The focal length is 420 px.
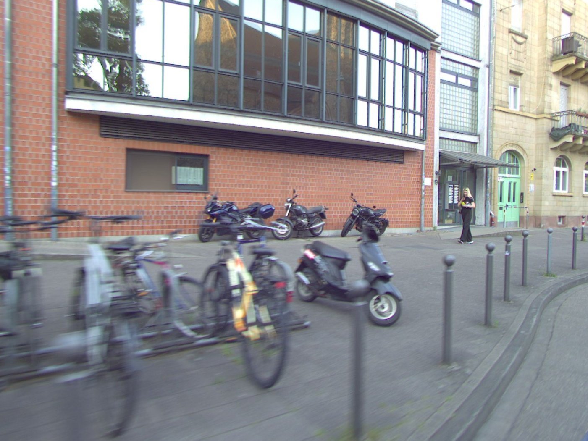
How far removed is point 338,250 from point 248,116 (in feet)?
22.4

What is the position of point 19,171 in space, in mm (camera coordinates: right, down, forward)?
(-6105, -1039, 9098)

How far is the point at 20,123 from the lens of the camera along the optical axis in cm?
904

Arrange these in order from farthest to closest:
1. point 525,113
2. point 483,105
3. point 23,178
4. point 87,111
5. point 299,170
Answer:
point 525,113, point 483,105, point 299,170, point 87,111, point 23,178

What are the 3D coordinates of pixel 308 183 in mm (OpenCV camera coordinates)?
(466, -1158, 13452)

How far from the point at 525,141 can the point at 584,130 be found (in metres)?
3.03

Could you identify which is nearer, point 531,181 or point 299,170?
point 299,170

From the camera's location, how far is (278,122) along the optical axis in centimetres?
1161

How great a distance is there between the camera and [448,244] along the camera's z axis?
12.3 meters

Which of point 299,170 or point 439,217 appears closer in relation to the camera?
point 299,170

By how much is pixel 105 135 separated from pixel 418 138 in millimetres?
10690

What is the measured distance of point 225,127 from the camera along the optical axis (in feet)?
39.1

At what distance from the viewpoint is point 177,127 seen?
11.0 m

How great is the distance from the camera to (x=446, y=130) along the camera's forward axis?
17519 millimetres

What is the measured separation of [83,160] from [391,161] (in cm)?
1034

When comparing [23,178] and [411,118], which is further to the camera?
[411,118]

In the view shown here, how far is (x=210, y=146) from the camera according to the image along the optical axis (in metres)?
11.5

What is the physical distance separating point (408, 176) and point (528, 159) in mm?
8549

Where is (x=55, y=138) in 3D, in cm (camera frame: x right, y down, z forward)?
(-546, -180, 936)

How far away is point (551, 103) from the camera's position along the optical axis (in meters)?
20.7

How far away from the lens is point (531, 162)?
815 inches

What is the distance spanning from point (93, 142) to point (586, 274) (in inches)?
446

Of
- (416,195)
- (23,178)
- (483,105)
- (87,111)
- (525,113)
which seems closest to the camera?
(23,178)
